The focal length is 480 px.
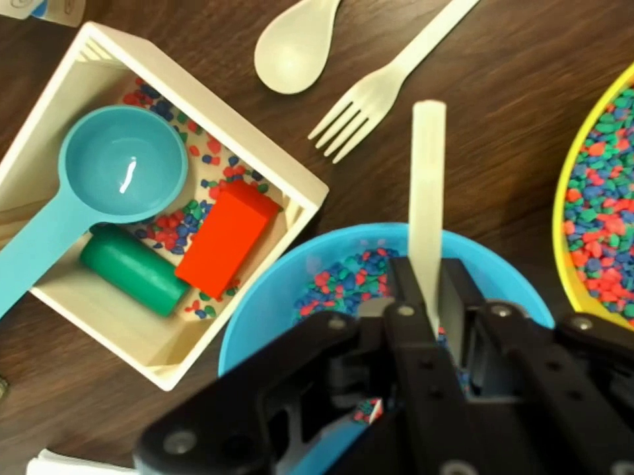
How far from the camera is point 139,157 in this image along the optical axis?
0.877 feet

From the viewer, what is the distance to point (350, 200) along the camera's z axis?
289 mm

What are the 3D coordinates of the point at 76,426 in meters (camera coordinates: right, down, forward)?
(-0.169, 0.134, 0.349)

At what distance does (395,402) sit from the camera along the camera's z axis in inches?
3.77

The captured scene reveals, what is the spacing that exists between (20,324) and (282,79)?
23.9cm

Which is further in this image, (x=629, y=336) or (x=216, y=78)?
(x=216, y=78)

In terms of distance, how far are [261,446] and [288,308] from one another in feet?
0.692

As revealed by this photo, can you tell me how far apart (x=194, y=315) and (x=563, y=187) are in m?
0.225

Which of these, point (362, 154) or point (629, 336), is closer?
point (629, 336)

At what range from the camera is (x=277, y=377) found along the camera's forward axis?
0.327 feet

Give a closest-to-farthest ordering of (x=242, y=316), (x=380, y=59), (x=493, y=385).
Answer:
1. (x=493, y=385)
2. (x=242, y=316)
3. (x=380, y=59)

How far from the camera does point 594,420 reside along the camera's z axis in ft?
0.257

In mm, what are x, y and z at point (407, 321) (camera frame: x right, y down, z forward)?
(23, 21, 122)

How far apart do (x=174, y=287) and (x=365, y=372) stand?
188 millimetres

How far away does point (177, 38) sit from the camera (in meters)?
0.276

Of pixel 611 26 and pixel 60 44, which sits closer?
pixel 611 26

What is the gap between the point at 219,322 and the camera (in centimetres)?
24.8

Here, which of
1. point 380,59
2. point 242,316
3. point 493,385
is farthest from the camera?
point 380,59

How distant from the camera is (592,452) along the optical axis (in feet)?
0.232

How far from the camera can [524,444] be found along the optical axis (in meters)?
0.084

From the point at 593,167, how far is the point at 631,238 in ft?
0.159

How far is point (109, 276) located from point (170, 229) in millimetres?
43

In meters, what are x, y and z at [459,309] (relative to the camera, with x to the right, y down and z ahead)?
(0.041, 0.021, 0.138)
